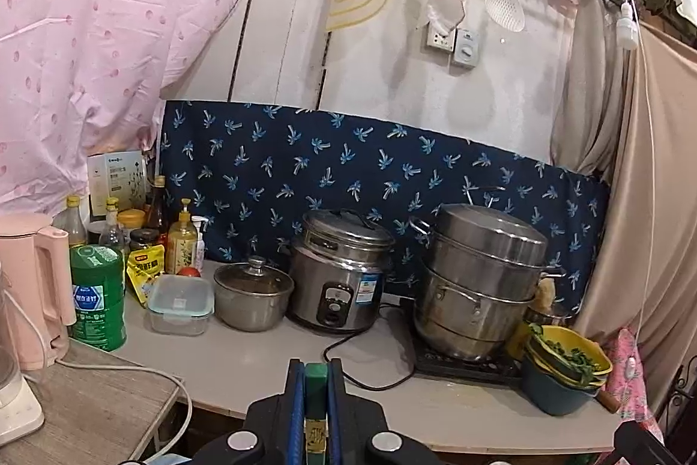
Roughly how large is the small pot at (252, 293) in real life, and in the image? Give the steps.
Actual size ≈ 17.3 cm
Opposite edges: (214, 280), (286, 306)
Apparent size = √((286 − 214)² + (306 − 280)²) = 77 px
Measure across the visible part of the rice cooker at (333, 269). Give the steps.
Actual size ≈ 22.0 cm
Opposite edges: (292, 261), (383, 280)
Apparent size = √((383 − 292)² + (280 − 261)²) = 93 px
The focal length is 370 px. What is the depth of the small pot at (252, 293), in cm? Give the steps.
Distance from the camera = focal length × actual size ÷ apparent size = 370 × 17.3 ÷ 77 = 83.1 cm
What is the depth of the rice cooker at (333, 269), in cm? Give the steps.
Distance from the camera = focal length × actual size ÷ apparent size = 370 × 22.0 ÷ 93 = 87.5 cm
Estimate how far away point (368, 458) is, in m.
0.07
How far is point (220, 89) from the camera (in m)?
1.06
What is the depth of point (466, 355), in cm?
77.1
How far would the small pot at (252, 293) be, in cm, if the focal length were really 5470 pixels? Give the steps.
Distance from the camera = focal length × actual size ÷ apparent size = 5470 × 17.3 ÷ 77 = 1229.0 cm
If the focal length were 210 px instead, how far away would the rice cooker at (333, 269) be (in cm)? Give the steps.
Distance from the camera = focal length × actual size ÷ apparent size = 210 × 22.0 ÷ 93 = 49.7 cm
